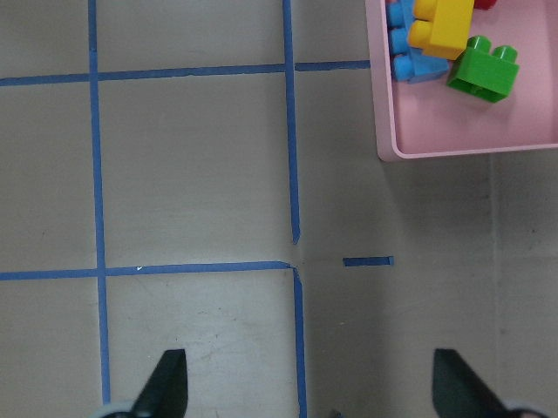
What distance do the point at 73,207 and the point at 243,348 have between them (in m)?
0.27

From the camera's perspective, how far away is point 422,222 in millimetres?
488

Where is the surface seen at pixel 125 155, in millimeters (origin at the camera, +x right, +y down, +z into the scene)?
(-191, -68, 494)

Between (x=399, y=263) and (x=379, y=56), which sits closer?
(x=379, y=56)

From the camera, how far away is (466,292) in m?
0.49

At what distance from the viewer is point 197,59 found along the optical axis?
0.49 m

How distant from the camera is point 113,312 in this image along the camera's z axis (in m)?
0.49

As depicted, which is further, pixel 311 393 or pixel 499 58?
pixel 311 393

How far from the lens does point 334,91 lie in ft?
1.61

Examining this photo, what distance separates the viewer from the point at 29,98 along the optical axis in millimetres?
496

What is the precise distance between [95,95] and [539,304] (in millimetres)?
595

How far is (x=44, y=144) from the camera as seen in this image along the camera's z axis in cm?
49.6

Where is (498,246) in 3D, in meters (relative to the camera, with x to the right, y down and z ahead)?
(0.261, 0.044, 0.486)

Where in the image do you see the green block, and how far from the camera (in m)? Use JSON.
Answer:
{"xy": [483, 70], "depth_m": 0.449}

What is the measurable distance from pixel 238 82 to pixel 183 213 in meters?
0.17

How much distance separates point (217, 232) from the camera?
19.38 inches

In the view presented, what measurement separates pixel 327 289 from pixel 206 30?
348mm
